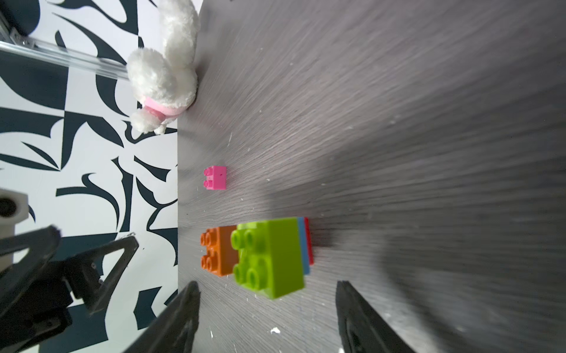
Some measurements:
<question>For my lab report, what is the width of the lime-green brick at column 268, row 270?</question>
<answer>around 32 millimeters</answer>
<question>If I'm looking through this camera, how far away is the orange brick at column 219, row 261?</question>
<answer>around 136 millimeters</answer>
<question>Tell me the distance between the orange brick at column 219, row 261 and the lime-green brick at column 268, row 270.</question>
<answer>around 57 millimeters</answer>
